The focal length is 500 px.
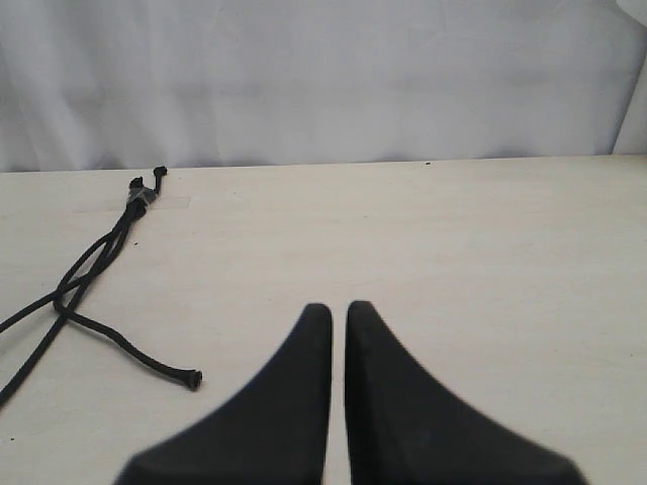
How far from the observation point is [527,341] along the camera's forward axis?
1.327ft

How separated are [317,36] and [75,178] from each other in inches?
15.76

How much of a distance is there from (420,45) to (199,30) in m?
0.285

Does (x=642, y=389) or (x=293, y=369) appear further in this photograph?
(x=642, y=389)

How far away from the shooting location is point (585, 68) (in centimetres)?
65.7

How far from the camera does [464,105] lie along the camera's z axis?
0.688 meters

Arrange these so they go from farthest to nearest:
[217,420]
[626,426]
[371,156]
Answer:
[371,156], [626,426], [217,420]

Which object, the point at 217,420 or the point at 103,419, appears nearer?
the point at 217,420

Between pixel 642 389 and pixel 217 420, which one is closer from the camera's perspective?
pixel 217 420

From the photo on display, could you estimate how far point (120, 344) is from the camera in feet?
1.341

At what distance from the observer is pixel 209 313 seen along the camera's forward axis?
1.460 ft

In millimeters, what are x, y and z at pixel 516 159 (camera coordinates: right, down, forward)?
(284, -93, 734)

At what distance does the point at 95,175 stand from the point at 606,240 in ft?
2.184

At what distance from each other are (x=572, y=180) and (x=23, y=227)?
2.270 feet

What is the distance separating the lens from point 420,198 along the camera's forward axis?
631 mm

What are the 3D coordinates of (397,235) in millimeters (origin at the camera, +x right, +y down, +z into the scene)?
(84, 15, 553)

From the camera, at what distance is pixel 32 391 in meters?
0.372

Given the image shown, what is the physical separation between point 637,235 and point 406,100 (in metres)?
0.322

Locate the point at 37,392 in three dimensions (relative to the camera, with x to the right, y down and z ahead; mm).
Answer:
(-210, 126, 371)

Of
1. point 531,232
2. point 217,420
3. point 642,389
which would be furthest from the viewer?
point 531,232

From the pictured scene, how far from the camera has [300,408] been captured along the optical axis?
0.230ft

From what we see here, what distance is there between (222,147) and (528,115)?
43.5 centimetres

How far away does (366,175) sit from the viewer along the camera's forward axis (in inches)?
27.62
